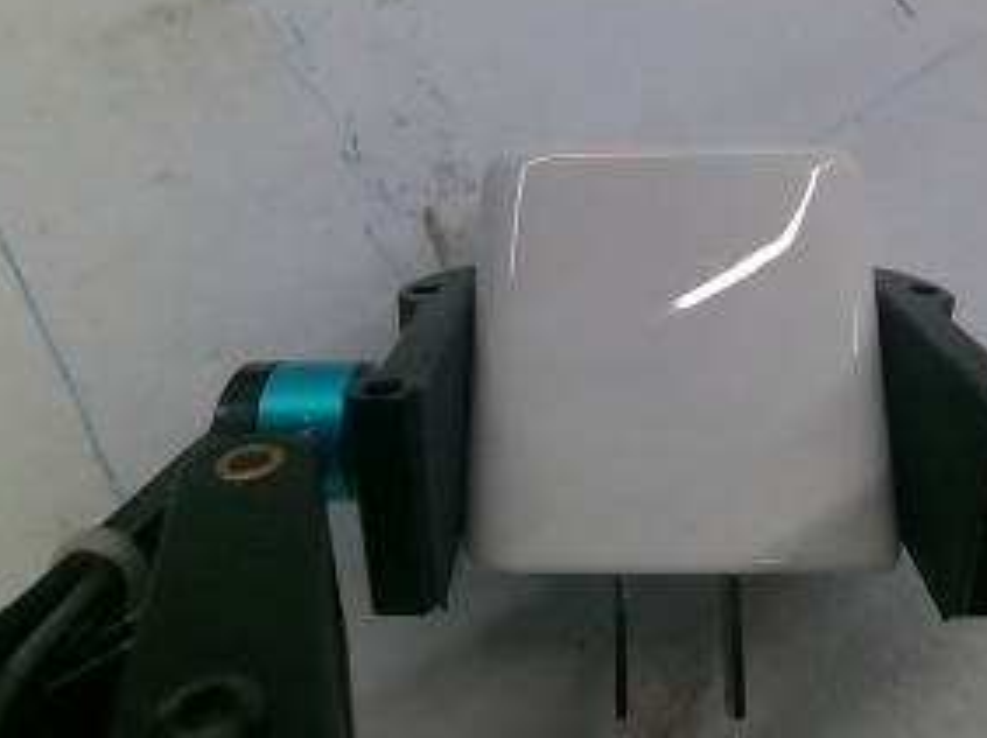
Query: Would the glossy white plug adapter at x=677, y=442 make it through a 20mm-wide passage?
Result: nope
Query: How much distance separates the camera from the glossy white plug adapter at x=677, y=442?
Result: 7.4cm
